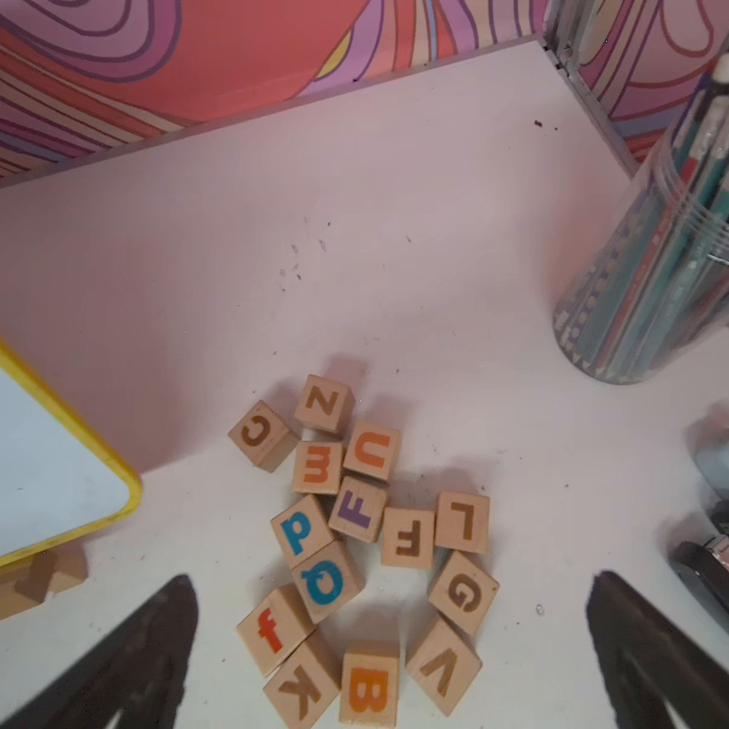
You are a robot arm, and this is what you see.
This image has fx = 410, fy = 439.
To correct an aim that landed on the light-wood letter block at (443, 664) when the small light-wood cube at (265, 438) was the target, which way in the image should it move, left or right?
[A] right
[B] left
B
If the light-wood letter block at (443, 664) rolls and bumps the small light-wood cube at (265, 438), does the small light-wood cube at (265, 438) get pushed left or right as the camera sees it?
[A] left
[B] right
A
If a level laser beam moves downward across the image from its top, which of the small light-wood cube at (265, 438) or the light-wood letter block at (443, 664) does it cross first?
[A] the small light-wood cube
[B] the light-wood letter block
A
